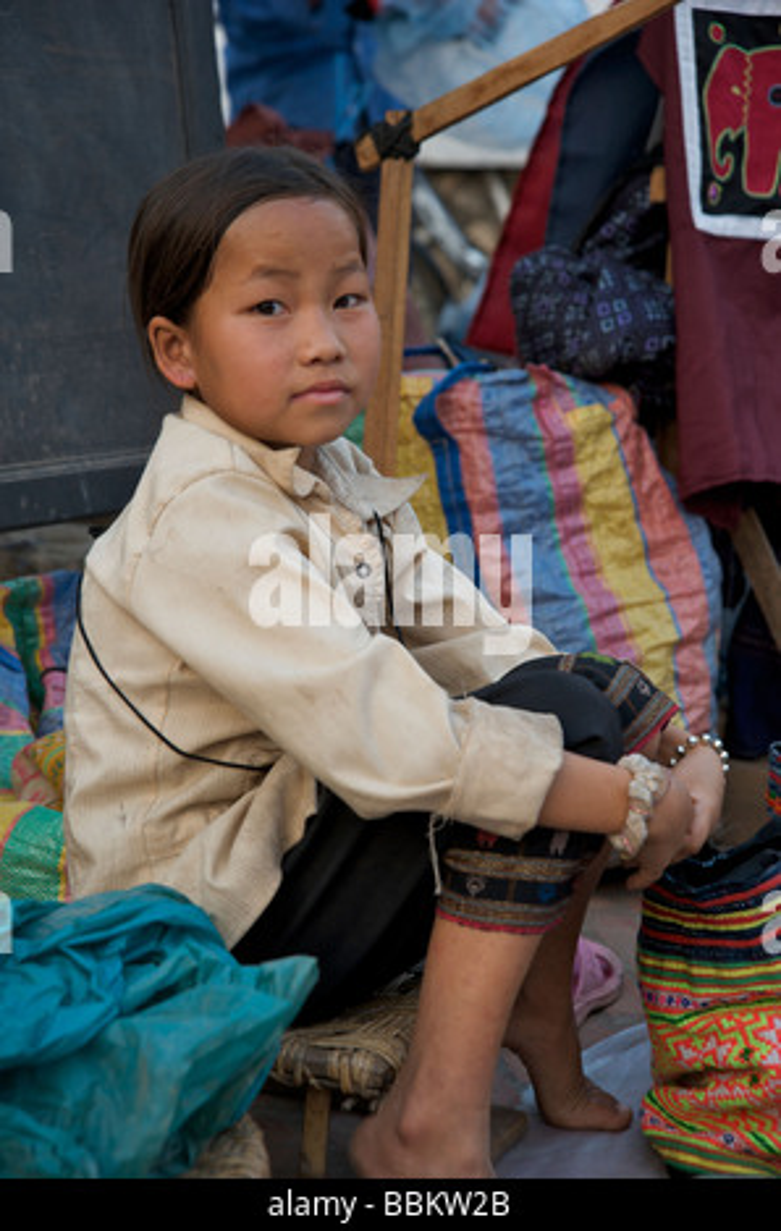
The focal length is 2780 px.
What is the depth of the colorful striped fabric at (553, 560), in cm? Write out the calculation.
Opposite edges: (474, 363), (697, 732)
True size ≈ 36.9 cm
Size in the image = sqrt((697 - 474)^2 + (732 - 363)^2) = 431 px
Depth = focal length * true size / size in the image = 2780 * 36.9 / 431 = 238.0 cm
